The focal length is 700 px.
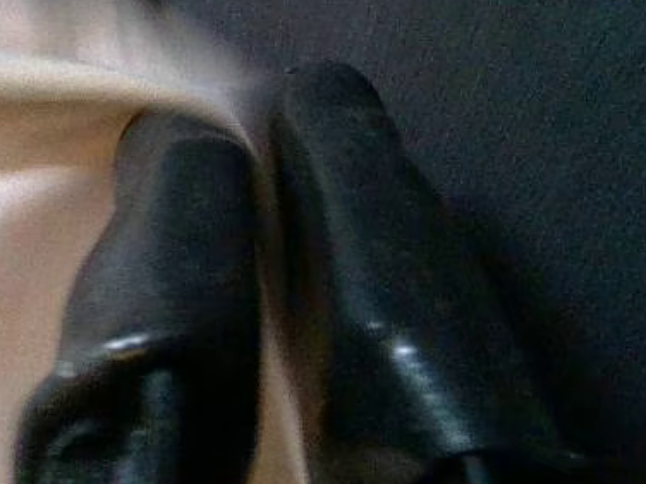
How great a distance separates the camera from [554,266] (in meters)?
0.140

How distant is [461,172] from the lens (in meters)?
0.149

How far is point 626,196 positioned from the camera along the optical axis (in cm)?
12.8

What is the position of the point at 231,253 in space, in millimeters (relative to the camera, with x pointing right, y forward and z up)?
(-8, 59, -1)

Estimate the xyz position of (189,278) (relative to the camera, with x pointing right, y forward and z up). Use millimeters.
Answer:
(-11, 57, -3)

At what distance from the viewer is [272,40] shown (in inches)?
7.18

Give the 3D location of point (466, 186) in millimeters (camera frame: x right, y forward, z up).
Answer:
(30, 150, 12)

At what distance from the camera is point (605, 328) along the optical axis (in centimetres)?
13.7

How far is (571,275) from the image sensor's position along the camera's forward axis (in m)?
0.138

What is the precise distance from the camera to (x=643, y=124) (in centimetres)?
12.3

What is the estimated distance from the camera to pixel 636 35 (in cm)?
12.0

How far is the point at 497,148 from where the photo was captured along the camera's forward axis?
142mm
